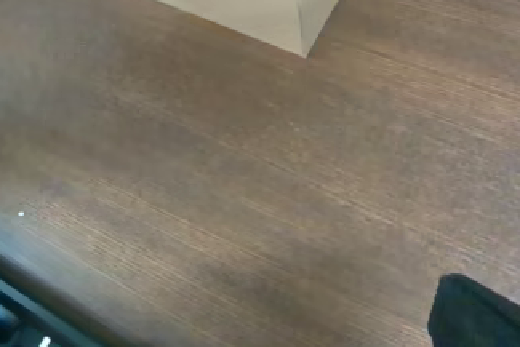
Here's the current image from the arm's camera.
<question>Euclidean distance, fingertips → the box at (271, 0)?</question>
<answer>approximately 25.8 cm</answer>
